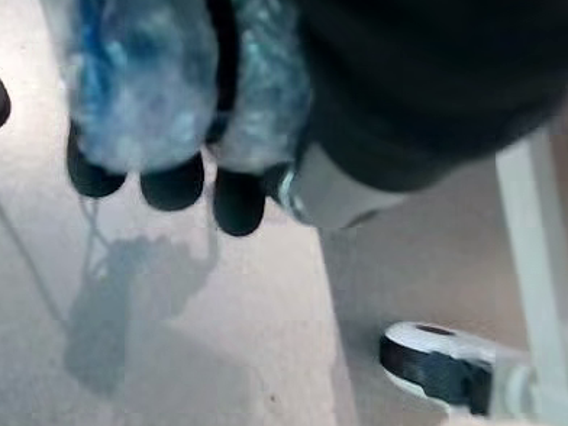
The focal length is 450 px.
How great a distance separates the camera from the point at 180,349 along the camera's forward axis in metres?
0.45

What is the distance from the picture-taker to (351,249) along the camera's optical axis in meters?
0.55

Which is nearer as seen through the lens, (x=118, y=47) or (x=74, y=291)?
(x=118, y=47)

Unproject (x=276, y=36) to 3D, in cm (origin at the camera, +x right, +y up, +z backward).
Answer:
(-0.2, 3.4, -9.1)

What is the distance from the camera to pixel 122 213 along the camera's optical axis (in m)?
0.43

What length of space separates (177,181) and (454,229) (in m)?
0.56

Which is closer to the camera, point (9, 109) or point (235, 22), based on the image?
point (235, 22)

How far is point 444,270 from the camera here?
24.04 inches

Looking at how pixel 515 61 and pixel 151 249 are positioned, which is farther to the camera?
pixel 151 249

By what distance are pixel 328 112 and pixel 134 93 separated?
0.04 metres

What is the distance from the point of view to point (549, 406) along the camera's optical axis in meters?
0.43

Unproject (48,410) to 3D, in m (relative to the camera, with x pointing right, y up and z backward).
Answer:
(-0.219, -0.184, -0.392)

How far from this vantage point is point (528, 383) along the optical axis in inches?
17.35

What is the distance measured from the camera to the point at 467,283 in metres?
0.63

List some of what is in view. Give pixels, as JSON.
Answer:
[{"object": "bed caster", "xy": [442, 362]}]

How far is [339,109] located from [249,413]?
1.527ft

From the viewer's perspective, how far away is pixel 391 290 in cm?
57.2
